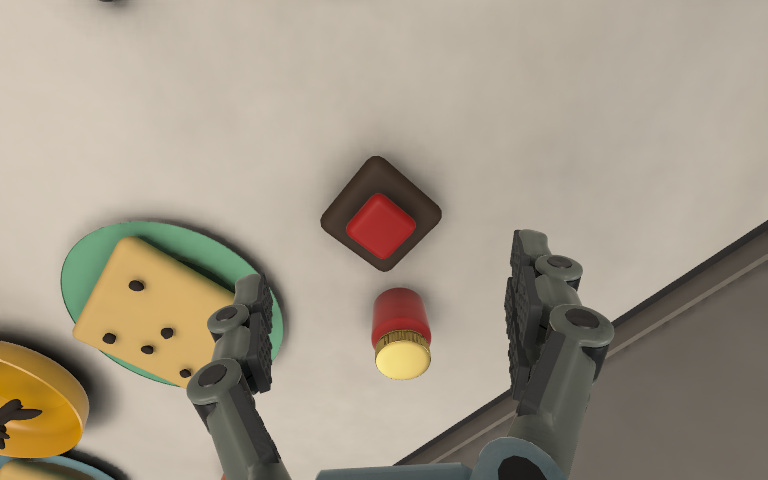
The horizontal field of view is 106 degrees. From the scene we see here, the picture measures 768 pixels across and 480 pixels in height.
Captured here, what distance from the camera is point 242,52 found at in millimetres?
292

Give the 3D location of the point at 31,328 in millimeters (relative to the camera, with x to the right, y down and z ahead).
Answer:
(-543, 136, 446)

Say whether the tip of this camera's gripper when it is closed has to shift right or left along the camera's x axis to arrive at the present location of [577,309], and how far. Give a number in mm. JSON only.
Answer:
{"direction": "right", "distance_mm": 53}

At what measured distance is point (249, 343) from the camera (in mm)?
100

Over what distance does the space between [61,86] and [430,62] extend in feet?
1.270

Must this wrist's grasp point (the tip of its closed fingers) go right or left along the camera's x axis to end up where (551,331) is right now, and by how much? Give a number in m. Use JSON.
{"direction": "right", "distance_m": 0.045}

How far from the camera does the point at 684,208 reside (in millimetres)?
369

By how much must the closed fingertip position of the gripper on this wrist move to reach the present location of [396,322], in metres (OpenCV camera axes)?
(0.013, 0.082, 0.209)

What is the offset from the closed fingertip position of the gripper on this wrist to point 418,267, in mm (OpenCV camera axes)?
(46, 19, 259)

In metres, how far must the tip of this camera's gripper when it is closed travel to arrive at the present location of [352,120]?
0.235

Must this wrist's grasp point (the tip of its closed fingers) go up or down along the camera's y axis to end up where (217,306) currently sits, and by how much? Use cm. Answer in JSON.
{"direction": "down", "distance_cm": 6.7}

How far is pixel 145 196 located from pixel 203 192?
73 millimetres

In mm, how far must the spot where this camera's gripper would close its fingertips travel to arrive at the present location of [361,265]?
260

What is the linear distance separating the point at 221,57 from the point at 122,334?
380 millimetres

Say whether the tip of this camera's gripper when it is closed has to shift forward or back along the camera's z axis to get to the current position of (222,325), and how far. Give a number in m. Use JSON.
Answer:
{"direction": "back", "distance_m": 0.037}

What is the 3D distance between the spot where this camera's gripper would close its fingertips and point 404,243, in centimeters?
19.8

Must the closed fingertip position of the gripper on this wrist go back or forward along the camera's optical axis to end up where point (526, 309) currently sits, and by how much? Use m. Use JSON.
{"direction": "back", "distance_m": 0.055}

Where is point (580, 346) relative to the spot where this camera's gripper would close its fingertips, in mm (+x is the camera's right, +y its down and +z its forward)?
(49, 8, -70)

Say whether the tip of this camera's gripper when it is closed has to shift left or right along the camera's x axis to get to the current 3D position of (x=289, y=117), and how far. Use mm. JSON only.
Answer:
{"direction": "left", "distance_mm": 106}

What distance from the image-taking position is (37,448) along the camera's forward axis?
50.5 cm
